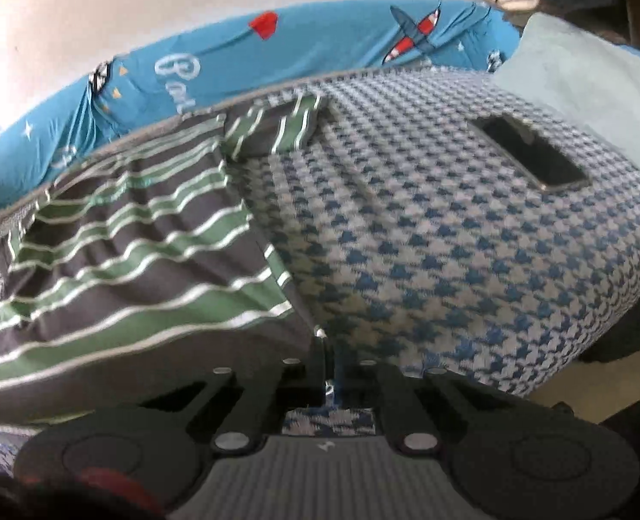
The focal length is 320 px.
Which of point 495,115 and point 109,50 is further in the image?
point 109,50

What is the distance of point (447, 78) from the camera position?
1.642 ft

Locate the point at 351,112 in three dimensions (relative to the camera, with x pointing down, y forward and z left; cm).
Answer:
(-20.5, 41.3, -4.3)

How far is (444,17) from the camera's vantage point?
521mm

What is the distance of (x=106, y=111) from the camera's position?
0.46 meters

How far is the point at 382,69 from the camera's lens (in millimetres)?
552

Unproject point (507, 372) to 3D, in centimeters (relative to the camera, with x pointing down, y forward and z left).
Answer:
(7.6, 18.1, -12.7)

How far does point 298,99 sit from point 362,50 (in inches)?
8.97

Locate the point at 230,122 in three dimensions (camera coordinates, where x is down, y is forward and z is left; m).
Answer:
(-0.201, 0.426, 0.132)

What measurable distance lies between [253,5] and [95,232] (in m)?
0.54

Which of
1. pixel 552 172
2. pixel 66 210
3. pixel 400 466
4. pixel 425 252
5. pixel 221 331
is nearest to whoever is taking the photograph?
pixel 400 466

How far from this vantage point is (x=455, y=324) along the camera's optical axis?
0.616 ft

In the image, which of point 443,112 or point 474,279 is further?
point 443,112

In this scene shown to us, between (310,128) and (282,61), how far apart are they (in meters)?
0.25

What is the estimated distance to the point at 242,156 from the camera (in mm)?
361

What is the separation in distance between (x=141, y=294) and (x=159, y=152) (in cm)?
27.2

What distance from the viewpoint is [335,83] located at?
0.51 meters

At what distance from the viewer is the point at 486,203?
0.827 ft

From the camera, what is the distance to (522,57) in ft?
1.34

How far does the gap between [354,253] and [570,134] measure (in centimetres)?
37.7

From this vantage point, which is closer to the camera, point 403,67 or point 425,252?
point 425,252

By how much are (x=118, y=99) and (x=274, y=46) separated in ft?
1.02

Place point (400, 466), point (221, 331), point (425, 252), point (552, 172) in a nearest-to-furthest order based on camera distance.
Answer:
point (400, 466)
point (221, 331)
point (425, 252)
point (552, 172)
